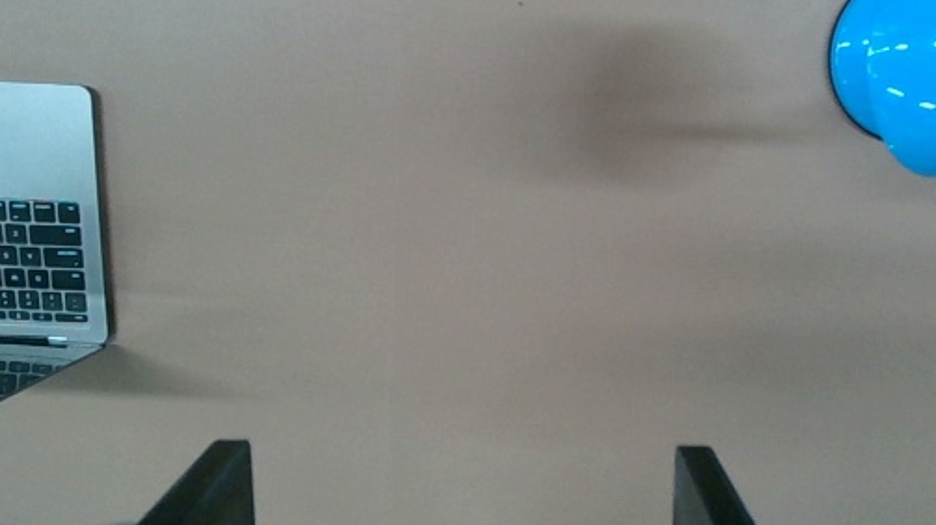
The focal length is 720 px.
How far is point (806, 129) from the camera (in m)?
0.567
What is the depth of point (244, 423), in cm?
61.2
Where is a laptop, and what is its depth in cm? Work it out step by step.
Position in the image: (13, 298)
Edges: (13, 82), (13, 393)
Size in pixels = 393 - 82 = 311 px
Actual size ~ 23.5 cm
Distance from the camera = focal length * actual size / size in pixels = 720 * 23.5 / 311 = 54.4 cm
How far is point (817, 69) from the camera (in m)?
0.559
